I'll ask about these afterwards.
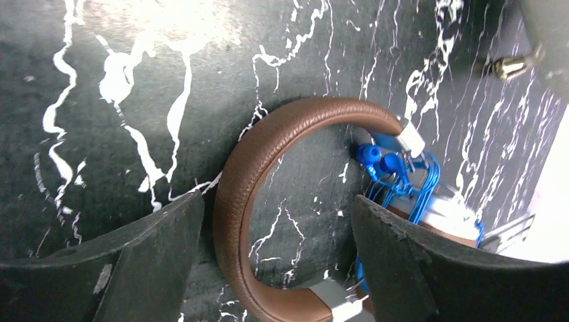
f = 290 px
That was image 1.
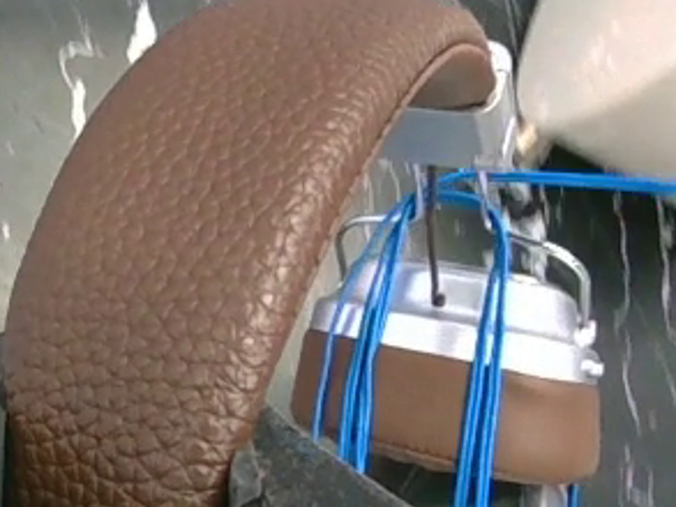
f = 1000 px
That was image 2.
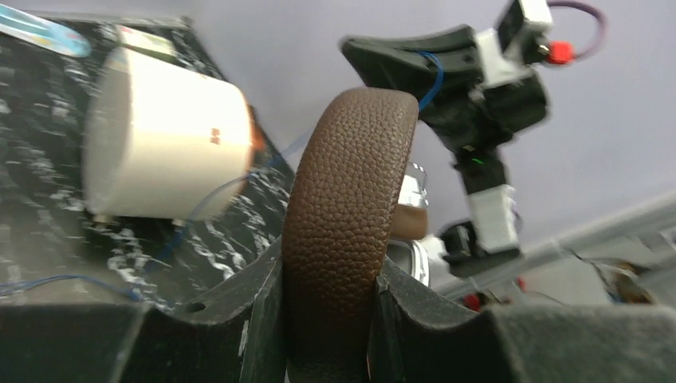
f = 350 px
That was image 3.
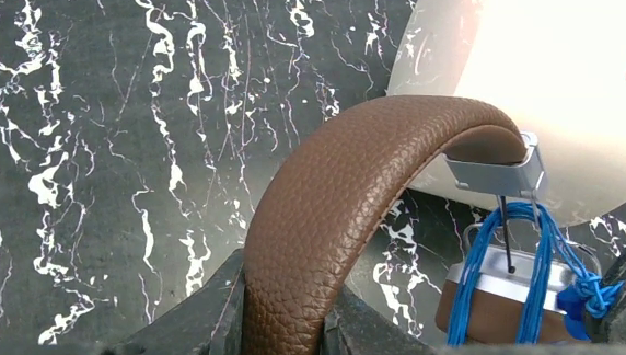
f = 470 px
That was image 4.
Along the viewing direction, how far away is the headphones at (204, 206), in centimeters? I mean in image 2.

Approximately 10.3 centimetres.

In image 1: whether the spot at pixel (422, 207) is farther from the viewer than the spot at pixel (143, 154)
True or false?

True

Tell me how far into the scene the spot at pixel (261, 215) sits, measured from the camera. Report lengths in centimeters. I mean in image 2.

That's 10.2 centimetres.

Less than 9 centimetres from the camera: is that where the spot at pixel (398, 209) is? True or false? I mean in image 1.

False

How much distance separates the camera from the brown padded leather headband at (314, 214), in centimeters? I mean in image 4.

10.1 centimetres or so.

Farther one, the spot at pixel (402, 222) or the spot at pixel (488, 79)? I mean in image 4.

The spot at pixel (402, 222) is the more distant one.

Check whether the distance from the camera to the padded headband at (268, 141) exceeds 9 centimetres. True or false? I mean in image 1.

True

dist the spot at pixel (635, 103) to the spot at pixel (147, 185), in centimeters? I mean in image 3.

Best guess: 85.0 centimetres.

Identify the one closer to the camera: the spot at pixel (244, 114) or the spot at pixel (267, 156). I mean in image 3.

That's the spot at pixel (244, 114).

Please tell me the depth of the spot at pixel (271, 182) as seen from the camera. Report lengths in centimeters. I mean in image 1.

18.2 centimetres, roughly.

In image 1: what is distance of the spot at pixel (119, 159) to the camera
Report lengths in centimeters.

The depth is 12.8 centimetres.

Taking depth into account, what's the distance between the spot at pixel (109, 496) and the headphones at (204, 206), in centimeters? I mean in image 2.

About 3.1 centimetres apart.

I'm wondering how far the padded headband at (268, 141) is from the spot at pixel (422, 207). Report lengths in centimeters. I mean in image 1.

Just about 13.4 centimetres.

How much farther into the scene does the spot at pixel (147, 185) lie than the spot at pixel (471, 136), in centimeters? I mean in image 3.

I'd say 7.6 centimetres.

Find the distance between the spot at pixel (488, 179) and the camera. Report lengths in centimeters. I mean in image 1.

41.1 centimetres from the camera.

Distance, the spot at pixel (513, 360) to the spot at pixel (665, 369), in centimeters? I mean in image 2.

About 40.8 centimetres.

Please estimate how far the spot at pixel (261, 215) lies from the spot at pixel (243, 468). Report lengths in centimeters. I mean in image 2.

~2.6 centimetres

